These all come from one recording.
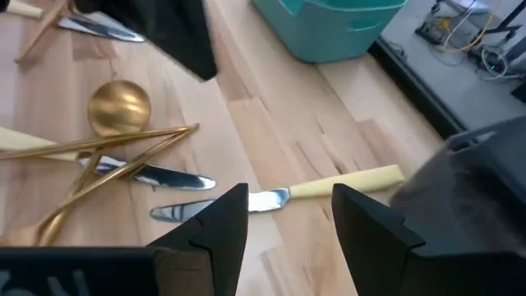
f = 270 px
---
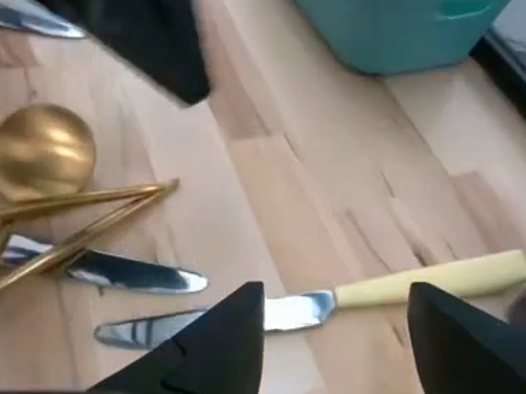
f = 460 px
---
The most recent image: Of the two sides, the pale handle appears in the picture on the right.
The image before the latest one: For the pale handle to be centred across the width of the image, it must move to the left.
